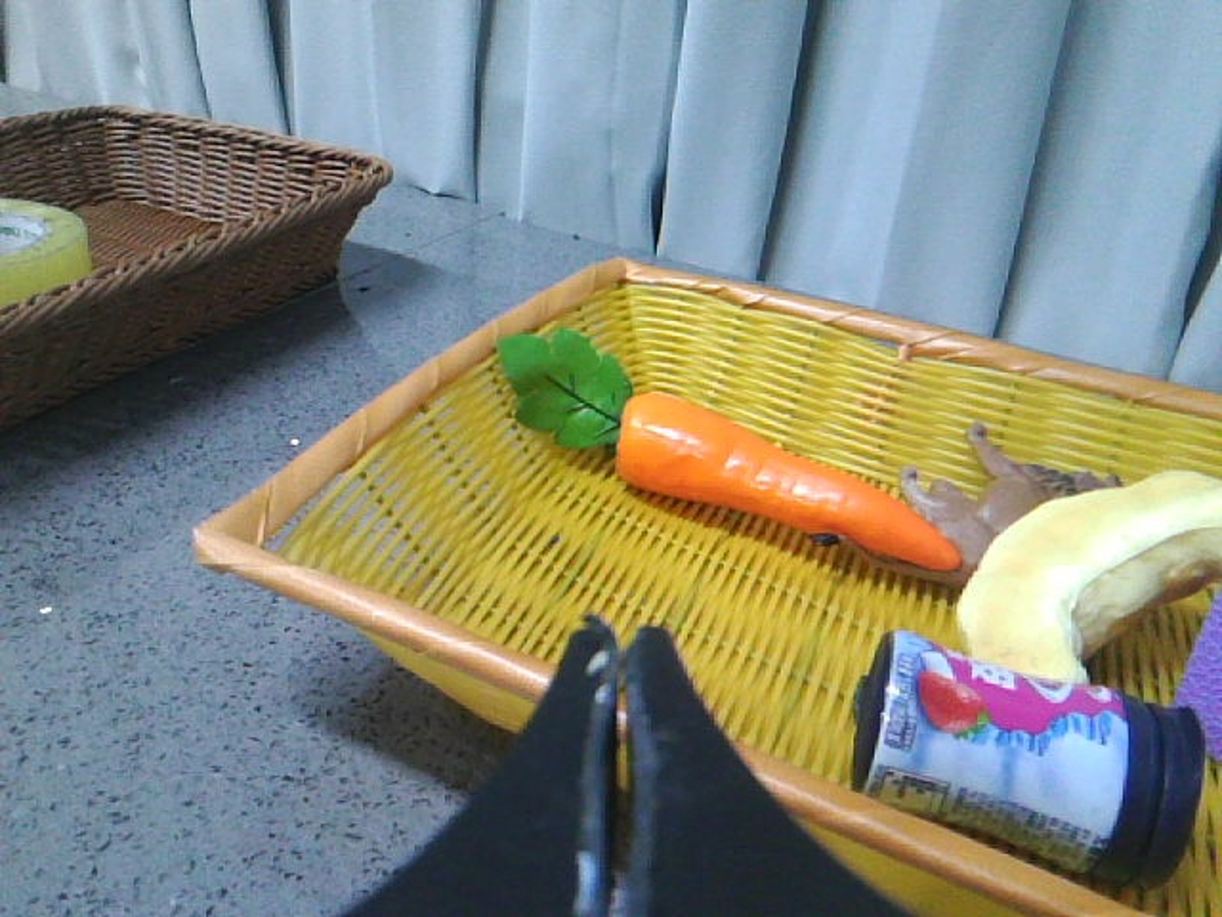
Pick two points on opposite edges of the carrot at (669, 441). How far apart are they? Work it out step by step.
Real size ≈ 17.0 cm
Opposite edges: (501, 355), (893, 557)
Apparent size = sqrt((893 - 501)^2 + (557 - 355)^2) = 441 px
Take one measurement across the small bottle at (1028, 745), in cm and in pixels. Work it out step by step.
Real size ≈ 4.2 cm
Opposite edges: (1003, 839), (1046, 681)
Apparent size = sqrt((1046 - 1003)^2 + (839 - 681)^2) = 164 px
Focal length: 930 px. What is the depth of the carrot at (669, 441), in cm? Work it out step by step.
Distance from the camera = focal length * real size / apparent size = 930 * 17.0 / 441 = 35.9 cm
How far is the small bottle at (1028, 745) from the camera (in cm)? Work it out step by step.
Distance from the camera = focal length * real size / apparent size = 930 * 4.2 / 164 = 23.8 cm
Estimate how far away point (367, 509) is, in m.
0.299
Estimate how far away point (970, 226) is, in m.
0.594
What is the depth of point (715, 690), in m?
0.301
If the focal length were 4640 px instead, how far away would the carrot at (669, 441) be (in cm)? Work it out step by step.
Distance from the camera = focal length * real size / apparent size = 4640 * 17.0 / 441 = 178.9 cm
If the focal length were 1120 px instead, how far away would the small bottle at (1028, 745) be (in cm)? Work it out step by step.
Distance from the camera = focal length * real size / apparent size = 1120 * 4.2 / 164 = 28.7 cm
